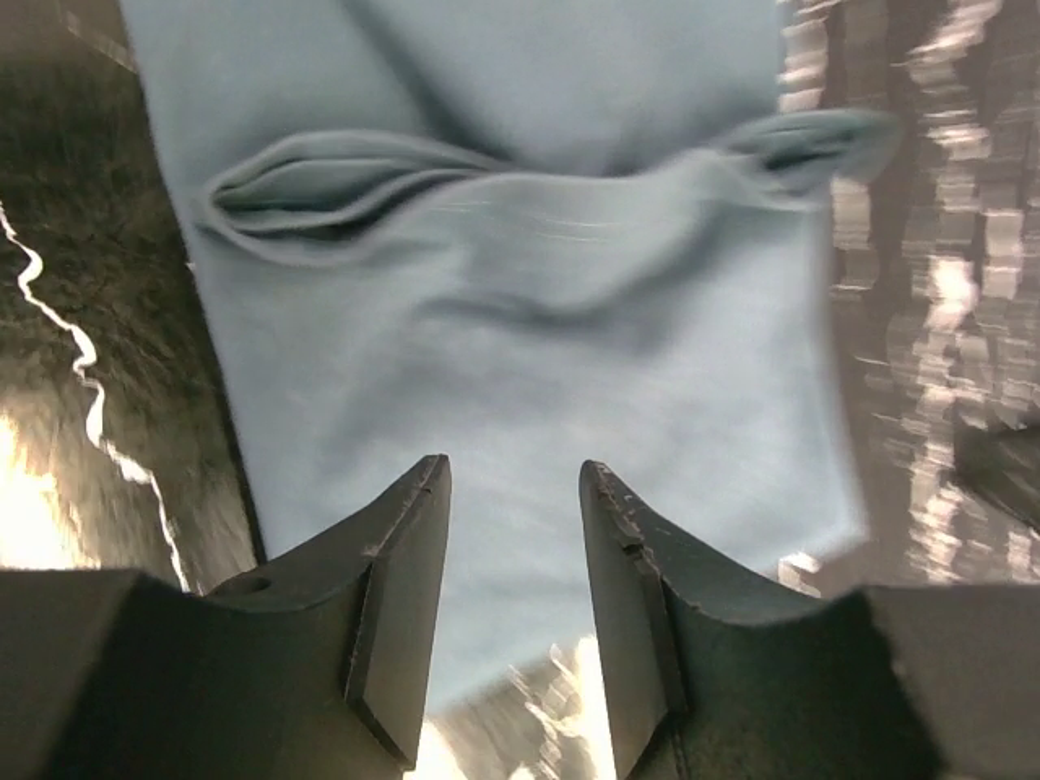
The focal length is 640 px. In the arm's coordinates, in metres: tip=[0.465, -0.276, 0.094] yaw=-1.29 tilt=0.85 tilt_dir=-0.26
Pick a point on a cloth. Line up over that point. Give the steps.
Cloth: at (511, 236)
Spot straight below the gripper: (411, 424)
Error right in the picture ≈ 0.027 m
Error up in the picture ≈ 0.060 m
Picture right, in the arm's axes = (cos(yaw), sin(yaw)) = (cos(-1.29), sin(-1.29)) = (0.277, -0.961)
Picture up, in the arm's axes = (-sin(yaw), cos(yaw)) = (0.961, 0.277)
Move = error right · picture right + error up · picture up = 0.027 · (0.277, -0.961) + 0.060 · (0.961, 0.277) = (0.065, -0.009) m
New position = tip + move = (0.465, -0.276) + (0.065, -0.009) = (0.530, -0.285) m
Length of the move = √(0.065² + (-0.009)²) = 0.066 m
Lined up before moving (within 0.02 m)? 0.066 ≥ 0.02, so no
